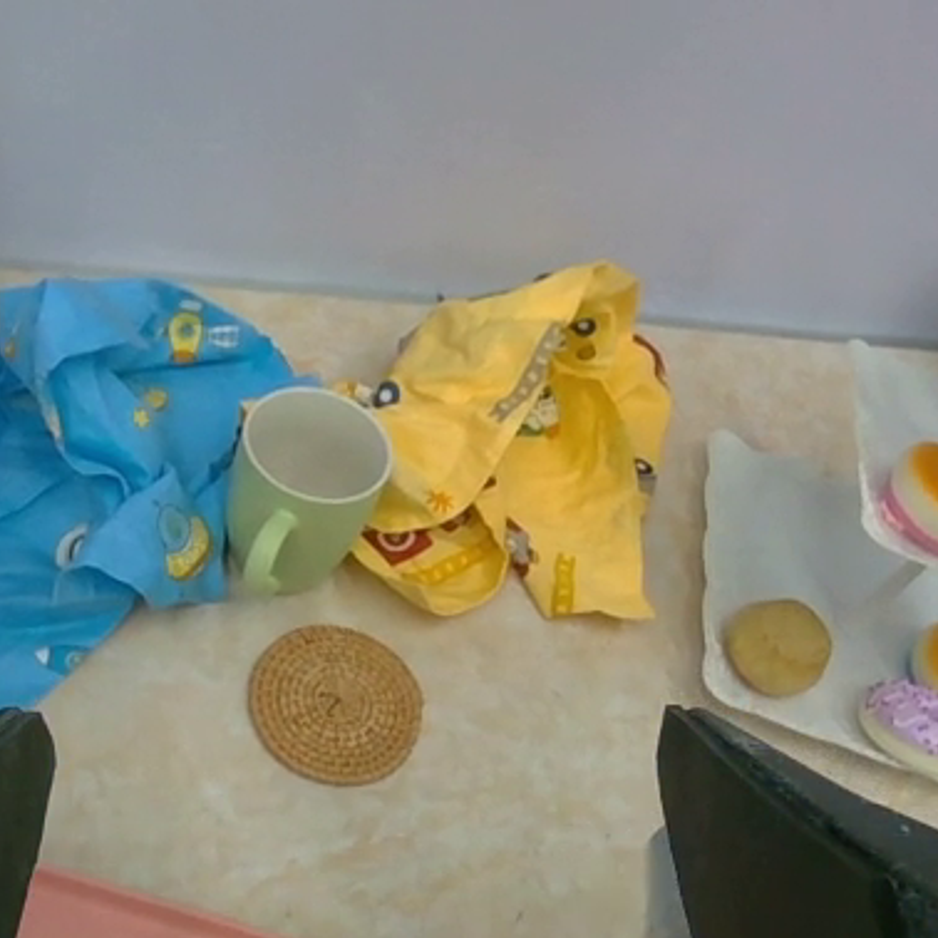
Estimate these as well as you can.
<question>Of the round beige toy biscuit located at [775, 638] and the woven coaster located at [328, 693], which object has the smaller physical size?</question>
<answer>the round beige toy biscuit</answer>
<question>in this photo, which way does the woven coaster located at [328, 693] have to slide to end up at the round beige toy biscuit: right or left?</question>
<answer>right</answer>
